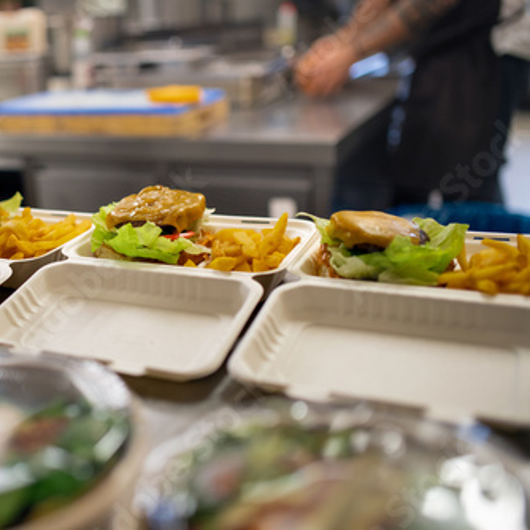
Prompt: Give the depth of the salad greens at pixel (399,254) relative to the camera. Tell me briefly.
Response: Maybe 86.5 cm.

